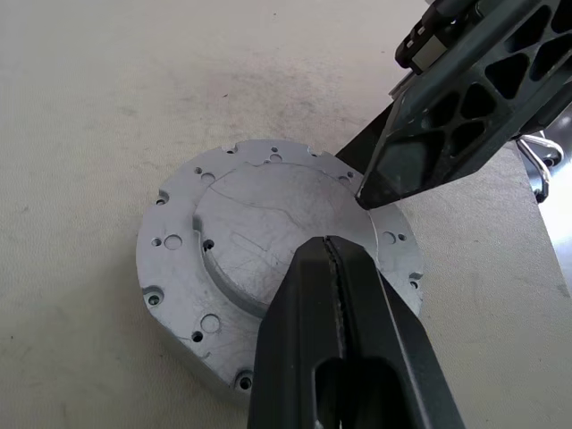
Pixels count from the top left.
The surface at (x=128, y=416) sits 114 millimetres from the camera.
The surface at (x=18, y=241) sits 139 millimetres from the camera.
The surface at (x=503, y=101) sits 84 millimetres from the camera.
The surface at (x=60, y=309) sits 128 millimetres from the camera.
